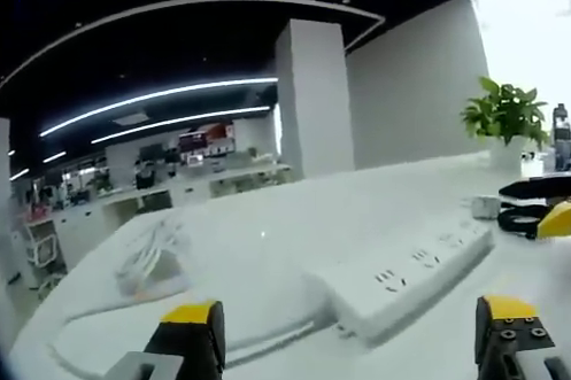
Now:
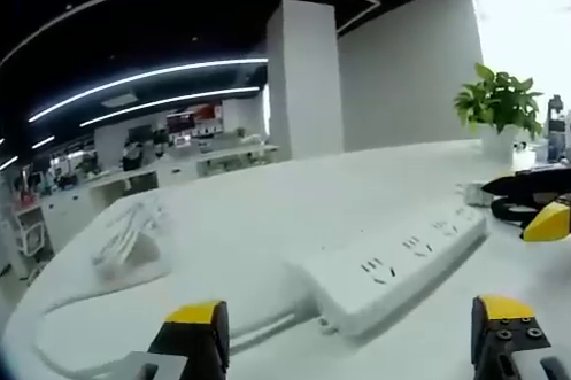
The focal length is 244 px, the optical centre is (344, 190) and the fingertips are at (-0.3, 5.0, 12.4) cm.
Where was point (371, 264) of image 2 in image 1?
[384, 275]
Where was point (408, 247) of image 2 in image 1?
[417, 259]
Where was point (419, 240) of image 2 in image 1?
[427, 253]
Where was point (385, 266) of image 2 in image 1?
[396, 277]
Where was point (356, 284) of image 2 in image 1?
[369, 290]
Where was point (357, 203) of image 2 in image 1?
[370, 220]
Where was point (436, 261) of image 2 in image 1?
[443, 270]
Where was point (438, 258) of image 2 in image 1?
[446, 268]
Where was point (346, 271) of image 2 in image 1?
[359, 280]
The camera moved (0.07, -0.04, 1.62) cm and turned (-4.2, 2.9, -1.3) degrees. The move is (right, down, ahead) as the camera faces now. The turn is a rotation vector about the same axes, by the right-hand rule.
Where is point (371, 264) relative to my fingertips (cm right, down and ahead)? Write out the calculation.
Match in image 1: (384, 275)
Lens distortion: small
Corrected for the turn = (384, 275) rotated by (4.2, -2.9, 1.3) degrees = (369, 256)
Parallax in y = 256 - 264 = -8 px, too small to triangulate
Estimated depth ≈ 15.8 cm
Right of the camera ≈ 1.8 cm
Down from the camera ≈ 5.0 cm
Offset = (right, down, depth) - fingertips = (1.8, 5.0, 15.8) - (-0.3, 5.0, 12.4) = (2.1, 0.0, 3.4) cm
Is that point where the fingertips would close? no
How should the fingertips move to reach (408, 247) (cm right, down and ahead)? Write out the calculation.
Match in image 1: (417, 259)
Lens distortion: small
Corrected for the turn = (417, 259) rotated by (4.2, -2.9, 1.3) degrees = (401, 241)
Parallax in x = 401 - 408 = -7 px, too small to triangulate
Estimated depth ≈ 17.4 cm
Right of the camera ≈ 4.8 cm
Down from the camera ≈ 4.2 cm
Offset = (right, down, depth) - fingertips = (4.8, 4.2, 17.4) - (-0.3, 5.0, 12.4) = (5.1, -0.8, 5.0) cm
Is that point where the fingertips would close? no
